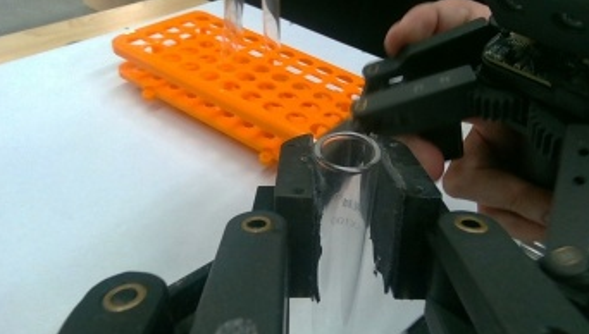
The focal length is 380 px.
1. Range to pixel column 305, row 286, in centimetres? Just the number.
8.9
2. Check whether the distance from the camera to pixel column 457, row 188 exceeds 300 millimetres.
no
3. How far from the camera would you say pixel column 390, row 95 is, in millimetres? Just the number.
152
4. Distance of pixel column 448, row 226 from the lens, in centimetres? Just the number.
7.4
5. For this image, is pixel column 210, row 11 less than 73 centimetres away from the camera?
yes
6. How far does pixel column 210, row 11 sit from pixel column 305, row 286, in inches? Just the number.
21.5
